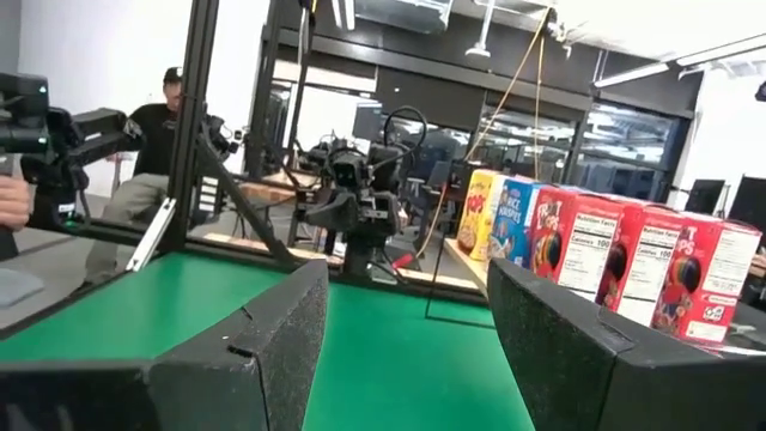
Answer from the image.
What's the approach distance from the fingertips to the red box at (716,244)? Round it. Don't use digits.
twenty-one centimetres

In the left-right direction, how far is the red box at (716,244) from the fingers? Round it. Don't use digits.
twenty-nine centimetres to the right

